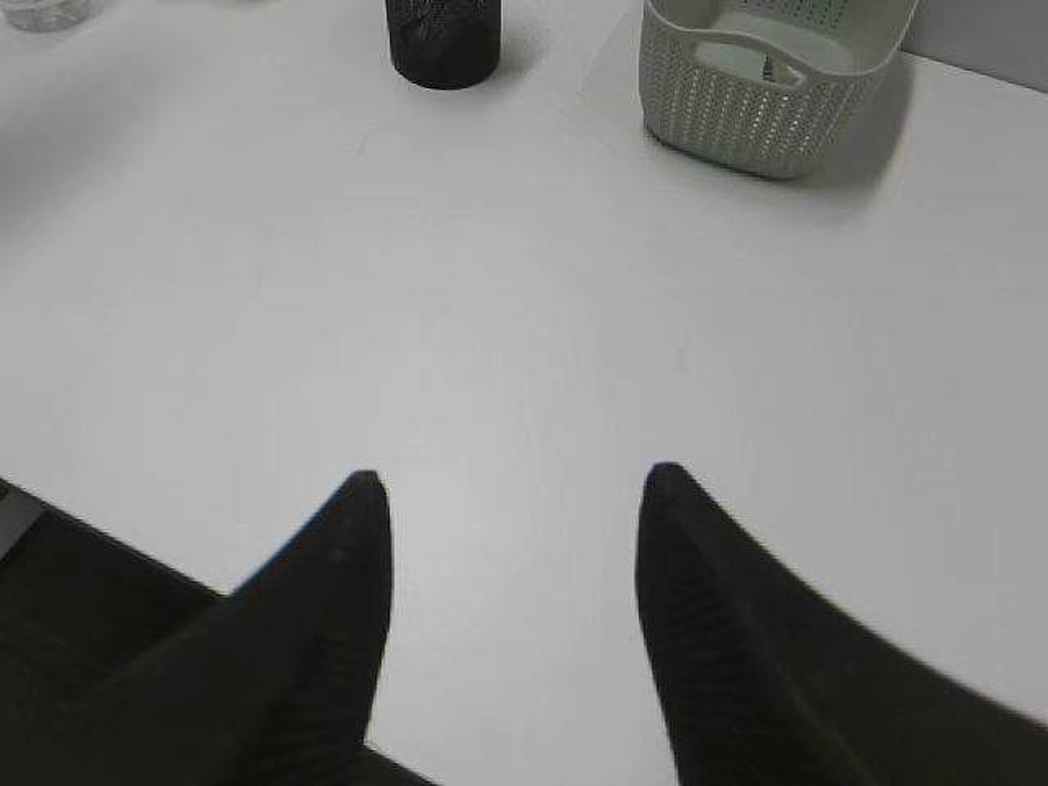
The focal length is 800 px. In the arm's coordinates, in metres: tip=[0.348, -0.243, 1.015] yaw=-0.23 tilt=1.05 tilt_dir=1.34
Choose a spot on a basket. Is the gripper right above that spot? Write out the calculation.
Basket: at (750, 82)
Going straight down, the gripper lands at: (508, 783)
Error right in the picture ~ 0.139 m
Error up in the picture ~ 0.344 m
Picture right, in the arm's axes = (cos(yaw), sin(yaw)) = (cos(-0.23), sin(-0.23)) = (0.974, -0.228)
Picture up, in the arm's axes = (-sin(yaw), cos(yaw)) = (0.228, 0.974)
Move = error right * picture right + error up * picture up = 0.139 * (0.974, -0.228) + 0.344 * (0.228, 0.974) = (0.214, 0.303) m
New position = tip + move = (0.348, -0.243) + (0.214, 0.303) = (0.562, 0.060) m
Distance to move = sqrt(0.214**2 + 0.303**2) = 0.371 m
Lined up (within 0.02 m)? 0.371 >= 0.02, so no
